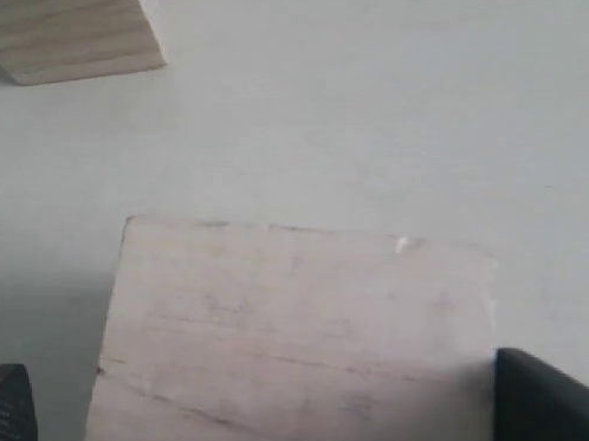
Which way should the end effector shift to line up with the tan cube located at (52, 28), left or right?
left
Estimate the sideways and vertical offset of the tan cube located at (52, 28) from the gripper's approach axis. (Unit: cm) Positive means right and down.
[-6.7, -7.0]
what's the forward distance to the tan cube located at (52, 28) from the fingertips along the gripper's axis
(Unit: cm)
11.2
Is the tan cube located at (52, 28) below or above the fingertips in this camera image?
above
